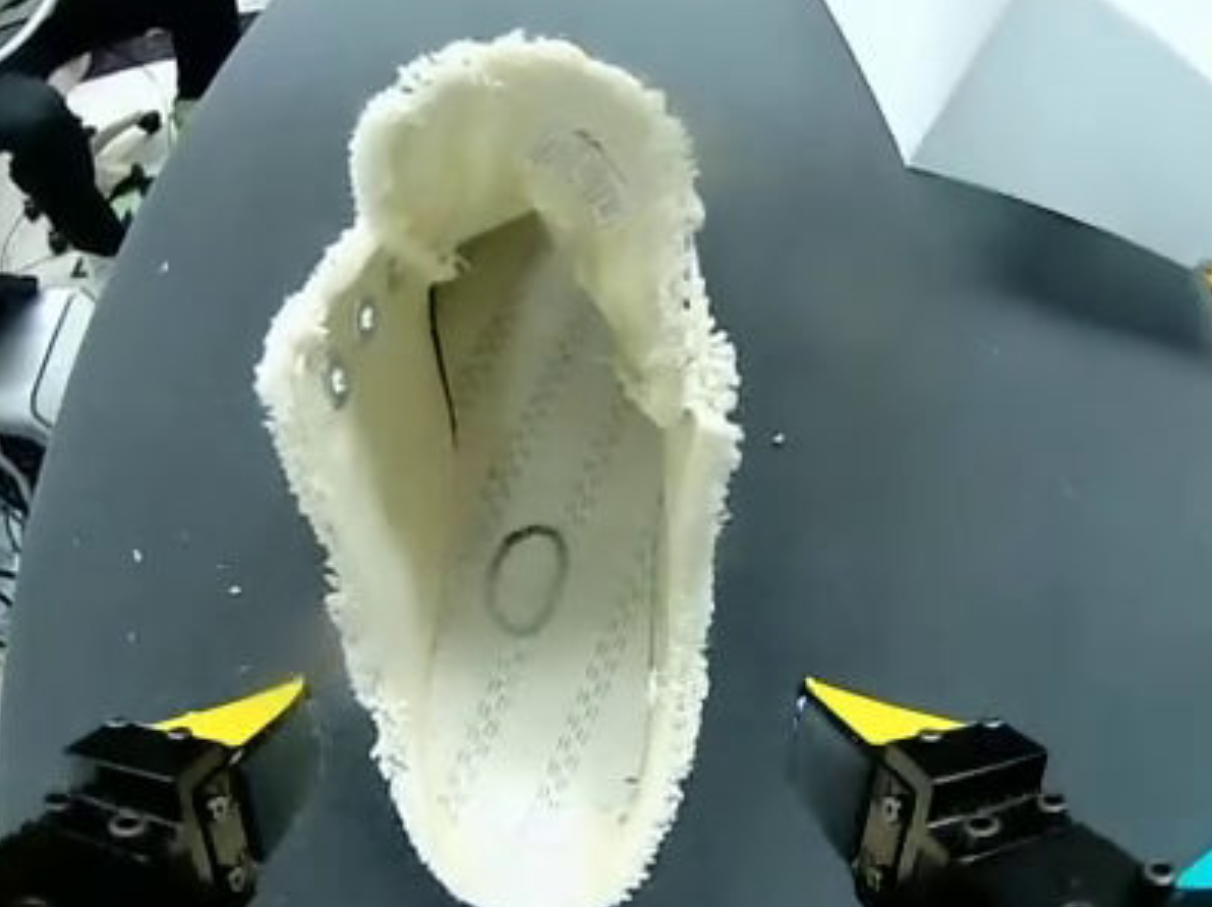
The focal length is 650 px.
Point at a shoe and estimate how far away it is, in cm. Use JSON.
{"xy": [493, 383], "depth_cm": 20.4}
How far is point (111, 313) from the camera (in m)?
0.219
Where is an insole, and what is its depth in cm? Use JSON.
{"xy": [541, 661], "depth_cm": 17.6}
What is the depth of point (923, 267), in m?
0.247
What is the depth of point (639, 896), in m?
0.164
